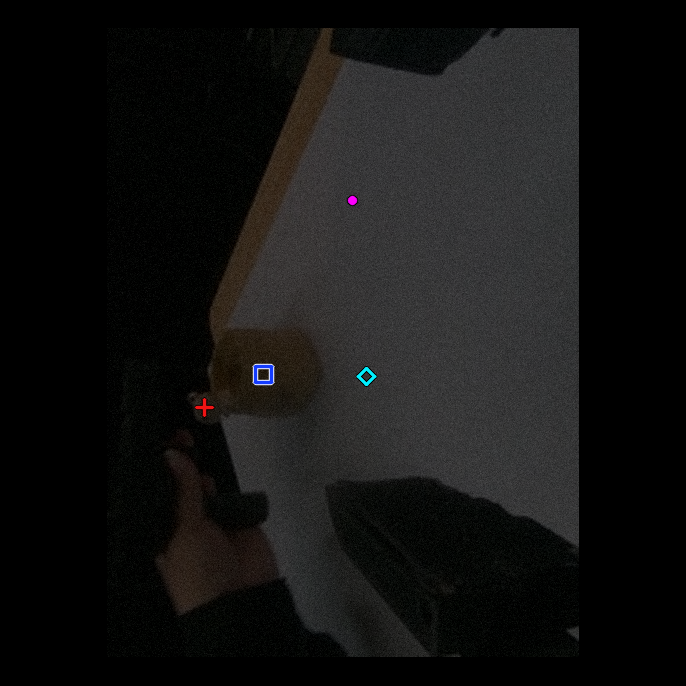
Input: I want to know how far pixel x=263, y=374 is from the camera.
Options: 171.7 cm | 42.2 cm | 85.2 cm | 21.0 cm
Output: 42.2 cm
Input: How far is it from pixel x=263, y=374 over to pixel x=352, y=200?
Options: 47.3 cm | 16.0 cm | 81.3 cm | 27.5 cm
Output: 16.0 cm
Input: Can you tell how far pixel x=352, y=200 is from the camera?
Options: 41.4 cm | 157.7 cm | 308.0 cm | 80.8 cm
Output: 41.4 cm
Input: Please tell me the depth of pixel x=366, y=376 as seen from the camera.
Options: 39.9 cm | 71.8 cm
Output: 39.9 cm
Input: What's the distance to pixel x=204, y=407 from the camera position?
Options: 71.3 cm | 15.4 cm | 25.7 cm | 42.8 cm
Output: 42.8 cm
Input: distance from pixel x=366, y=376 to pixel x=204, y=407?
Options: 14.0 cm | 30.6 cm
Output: 14.0 cm
